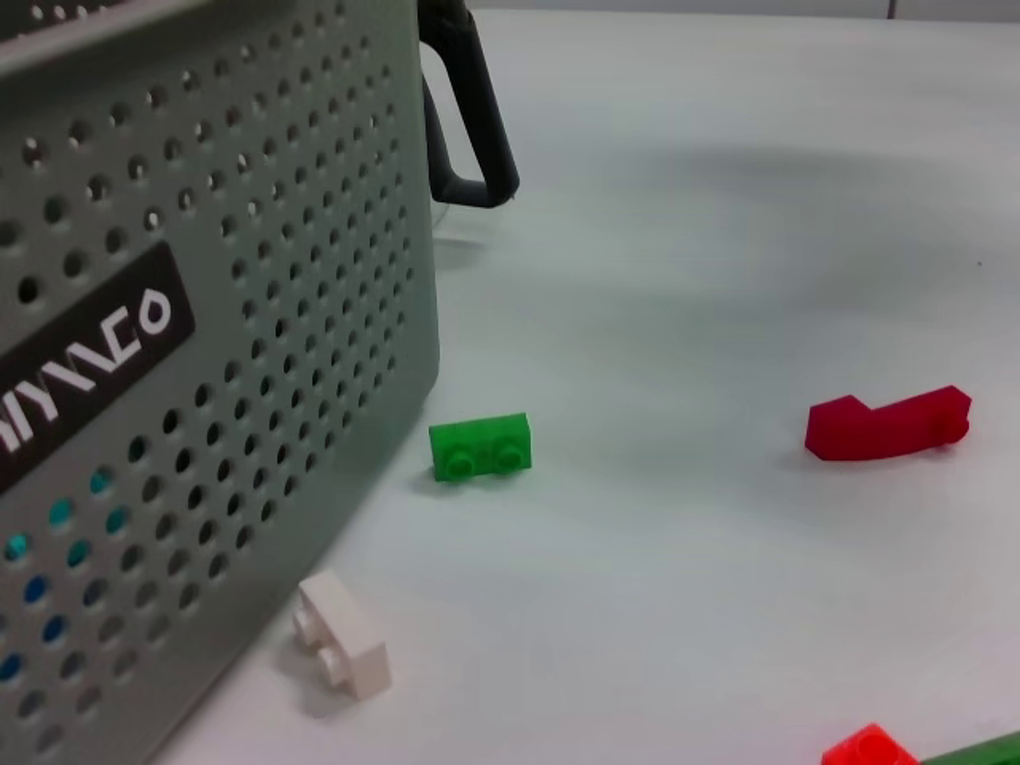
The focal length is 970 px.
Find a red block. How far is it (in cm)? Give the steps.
Position in the image: (848, 431)
Edges: (807, 433), (966, 417)
Span in pixels = √((966 − 807)² + (433 − 417)²) = 160 px
Actual span ≈ 4.8 cm
Distance from the camera = focal length × actual span ÷ span in pixels = 970 × 4.8 ÷ 160 = 29.1 cm
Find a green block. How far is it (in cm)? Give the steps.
Position in the image: (483, 447)
Edges: (433, 455), (529, 441)
Span in pixels = √((529 − 433)² + (455 − 441)²) = 97 px
Actual span ≈ 3.1 cm
Distance from the camera = focal length × actual span ÷ span in pixels = 970 × 3.1 ÷ 97 = 31.0 cm
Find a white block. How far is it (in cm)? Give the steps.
Position in the image: (330, 625)
Edges: (303, 581), (376, 692)
Span in pixels = √((376 − 303)² + (692 − 581)²) = 133 px
Actual span ≈ 3.4 cm
Distance from the camera = focal length × actual span ÷ span in pixels = 970 × 3.4 ÷ 133 = 24.8 cm
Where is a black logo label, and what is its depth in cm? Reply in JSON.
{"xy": [61, 378], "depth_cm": 17.3}
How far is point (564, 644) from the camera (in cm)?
25.0
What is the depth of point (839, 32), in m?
0.717
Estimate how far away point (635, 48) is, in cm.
71.9
